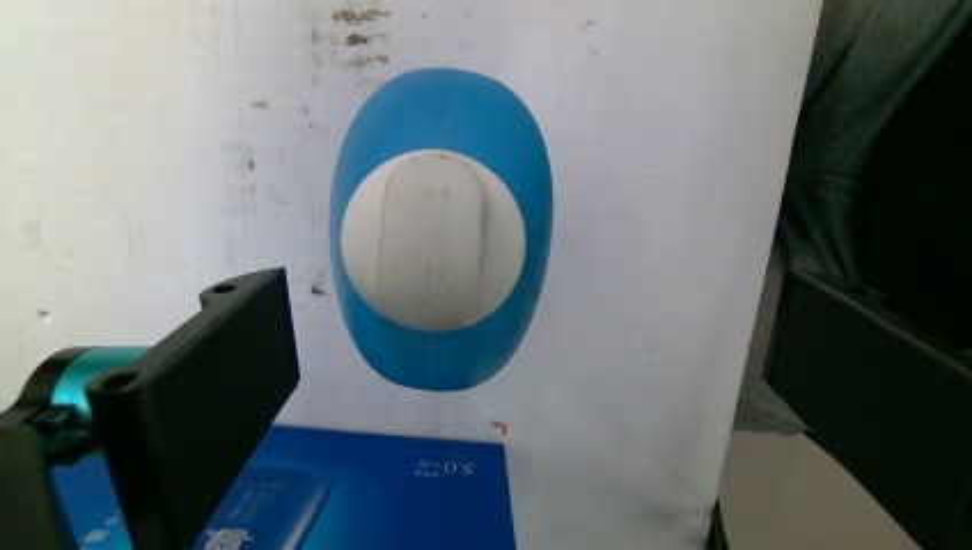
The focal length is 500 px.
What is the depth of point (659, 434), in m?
0.310
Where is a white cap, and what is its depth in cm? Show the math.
Pixel: (434, 232)
Edges: (342, 239), (523, 239)
Size in pixels = 523 - 342 = 181 px
Real size ≈ 3.1 cm
Depth = focal length × real size / size in pixels = 500 × 3.1 / 181 = 8.6 cm
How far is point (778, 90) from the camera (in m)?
0.266
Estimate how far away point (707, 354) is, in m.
0.299
